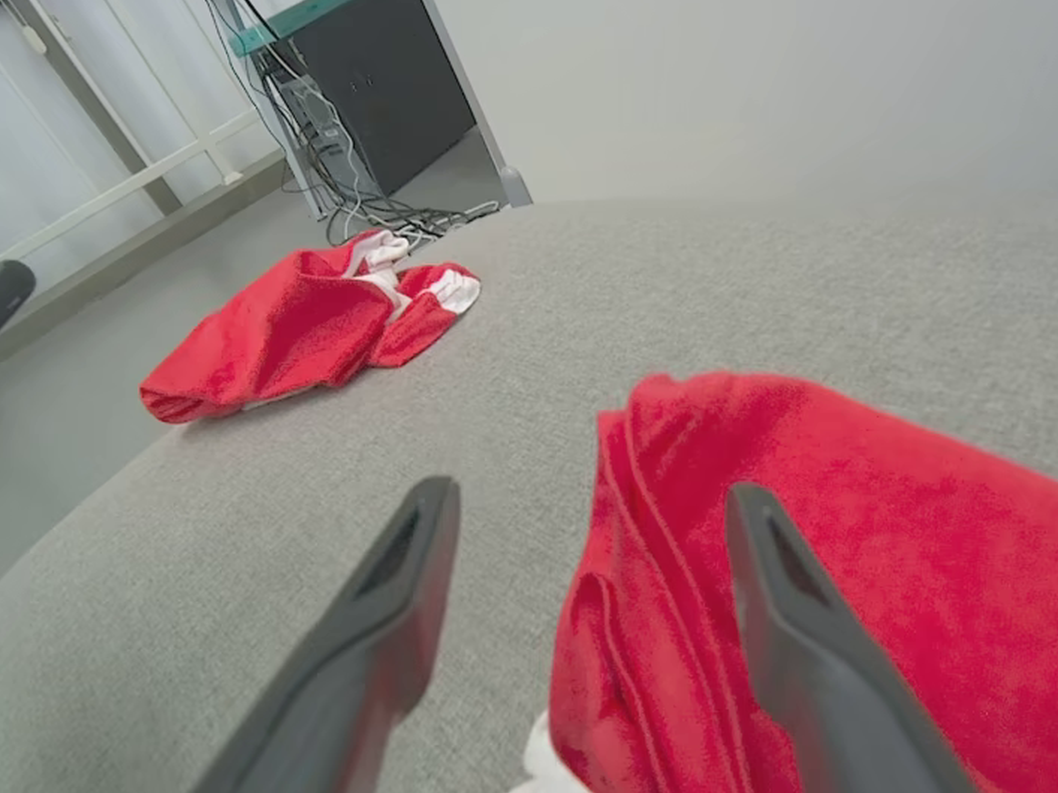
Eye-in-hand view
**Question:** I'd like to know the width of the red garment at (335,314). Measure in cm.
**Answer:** Around 7 cm, I'd say.

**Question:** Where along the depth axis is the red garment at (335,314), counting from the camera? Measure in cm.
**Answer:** That's 39 cm.

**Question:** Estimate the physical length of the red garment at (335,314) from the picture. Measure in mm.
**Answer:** About 182 mm, I think.

